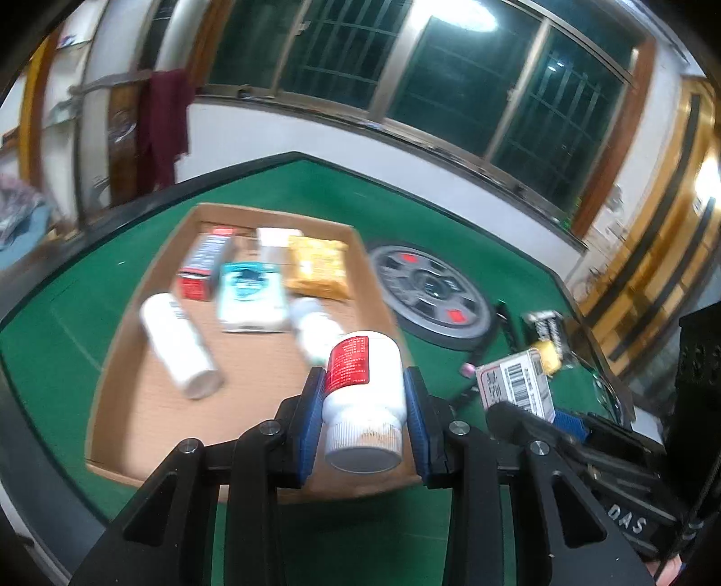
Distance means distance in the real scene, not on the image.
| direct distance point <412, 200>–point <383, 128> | 80 cm |
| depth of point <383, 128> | 119 cm |
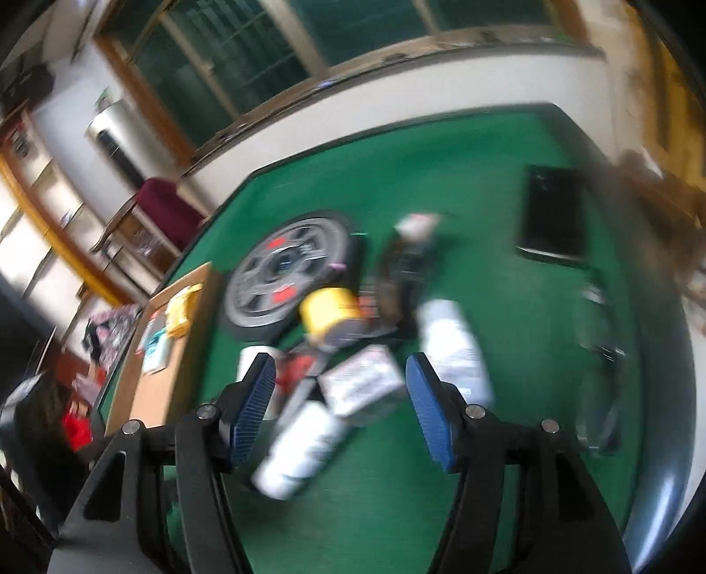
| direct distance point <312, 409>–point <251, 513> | 12 cm |
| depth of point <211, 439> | 7 cm |
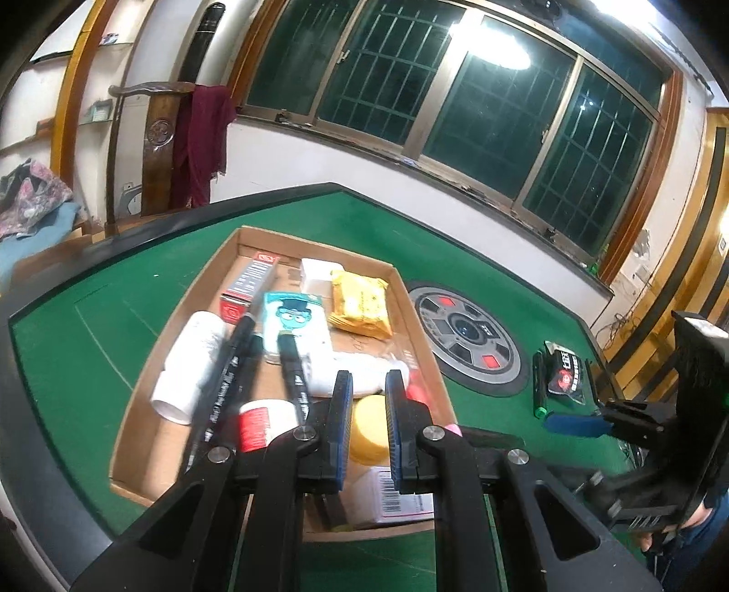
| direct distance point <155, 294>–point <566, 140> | 176 cm |
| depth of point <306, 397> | 16 cm |
